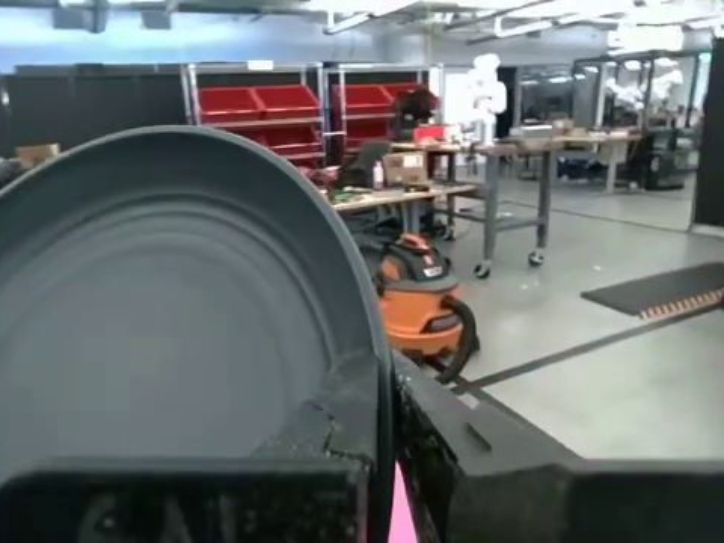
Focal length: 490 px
Please report the distance between the lens and the spot at x=5, y=334. I need it in millimeters. Roughly is fine. Tell me briefly. Answer: Looks like 156 millimeters.
What's the z-distance of the spot at x=112, y=450 from the camera, in millimeters? Roughly is fine. Tell me briefly. Answer: Somewhere near 136 millimeters.
I want to know how far the spot at x=608, y=297 is from the camera. I need it in millimeters. Roughly is fine. Answer in a sentence. Answer: I'd estimate 3194 millimeters.
From where the camera is, is the spot at x=478, y=151 the more distant one compared to the spot at x=531, y=106? Answer: no
From the spot at x=531, y=106, how far is the spot at x=478, y=151, in millimeters? Roughly is fine. Answer in a sentence. Answer: That's roughly 2507 millimeters.
Distance from camera to the spot at x=192, y=223: does it exceed 80 millimeters? Answer: yes
